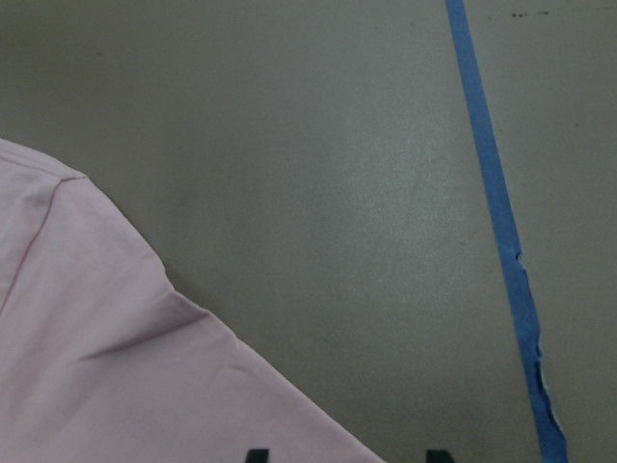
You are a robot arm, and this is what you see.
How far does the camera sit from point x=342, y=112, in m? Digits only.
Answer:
0.239
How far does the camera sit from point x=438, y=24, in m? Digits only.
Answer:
0.261
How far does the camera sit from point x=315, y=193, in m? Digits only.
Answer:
0.220
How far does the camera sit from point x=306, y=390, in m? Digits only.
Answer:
0.181
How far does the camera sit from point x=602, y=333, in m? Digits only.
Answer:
0.181
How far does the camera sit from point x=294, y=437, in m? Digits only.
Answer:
0.174
